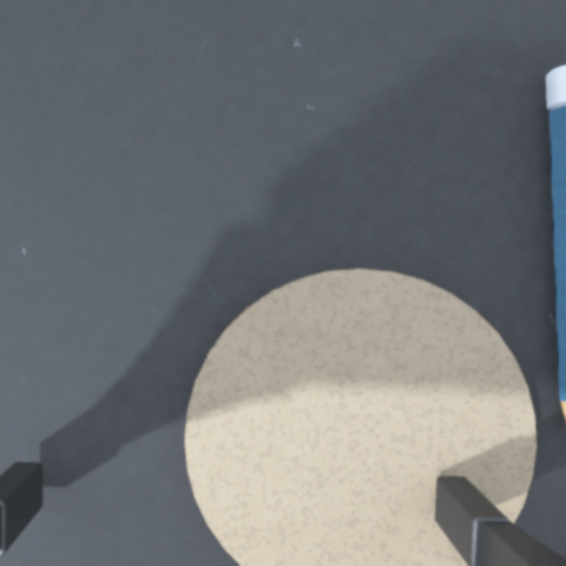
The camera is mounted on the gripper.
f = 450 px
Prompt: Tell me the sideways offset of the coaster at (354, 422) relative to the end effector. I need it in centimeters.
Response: right 3.2 centimeters

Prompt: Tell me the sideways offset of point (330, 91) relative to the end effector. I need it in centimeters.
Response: right 2.6 centimeters

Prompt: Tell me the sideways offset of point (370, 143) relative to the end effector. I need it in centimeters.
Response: right 3.7 centimeters

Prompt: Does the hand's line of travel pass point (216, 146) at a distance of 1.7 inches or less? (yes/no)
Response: no

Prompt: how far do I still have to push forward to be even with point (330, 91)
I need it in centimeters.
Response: 0.6 centimeters

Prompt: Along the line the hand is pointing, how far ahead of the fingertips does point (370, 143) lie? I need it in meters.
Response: 0.006 meters

